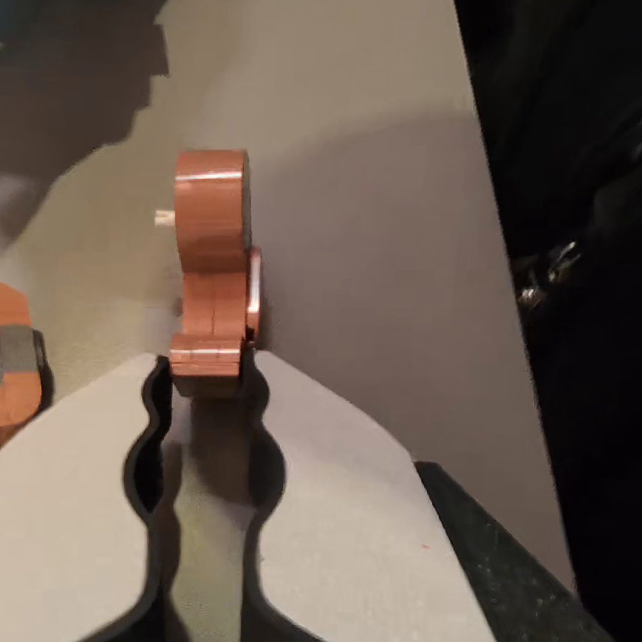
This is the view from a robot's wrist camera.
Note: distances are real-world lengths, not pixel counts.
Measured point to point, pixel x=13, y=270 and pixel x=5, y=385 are 4.5 cm apart.
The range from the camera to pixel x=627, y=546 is 15.9 cm.
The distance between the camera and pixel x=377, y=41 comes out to 23.9 cm.
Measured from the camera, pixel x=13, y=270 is 16.0 cm away.
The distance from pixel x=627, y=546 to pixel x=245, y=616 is 12.6 cm.
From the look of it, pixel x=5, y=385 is 12.8 cm from the camera.
